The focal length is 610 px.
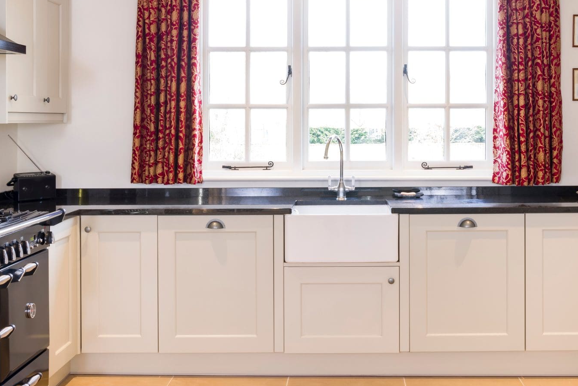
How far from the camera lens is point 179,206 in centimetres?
343

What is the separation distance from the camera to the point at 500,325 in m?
3.34

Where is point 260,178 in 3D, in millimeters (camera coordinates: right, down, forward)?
(-174, -101, 3953)

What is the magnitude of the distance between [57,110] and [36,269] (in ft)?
3.87

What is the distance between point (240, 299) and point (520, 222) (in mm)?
1572

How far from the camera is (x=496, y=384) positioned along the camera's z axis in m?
3.35

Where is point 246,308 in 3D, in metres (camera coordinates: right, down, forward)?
(-0.22, 0.62, 3.44)

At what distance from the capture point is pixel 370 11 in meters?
3.87

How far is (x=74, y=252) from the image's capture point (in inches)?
137

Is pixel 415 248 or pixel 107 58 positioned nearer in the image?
pixel 415 248

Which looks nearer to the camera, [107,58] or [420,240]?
[420,240]

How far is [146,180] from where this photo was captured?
3922 mm

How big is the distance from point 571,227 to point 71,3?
3305mm

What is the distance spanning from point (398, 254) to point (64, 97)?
2.27 meters

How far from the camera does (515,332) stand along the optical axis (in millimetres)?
3341

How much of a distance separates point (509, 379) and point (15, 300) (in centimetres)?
252

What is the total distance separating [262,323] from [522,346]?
1417 millimetres

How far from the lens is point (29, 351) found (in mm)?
2996

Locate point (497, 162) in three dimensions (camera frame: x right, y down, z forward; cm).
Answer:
(131, -19, 375)

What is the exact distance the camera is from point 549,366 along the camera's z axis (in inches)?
134
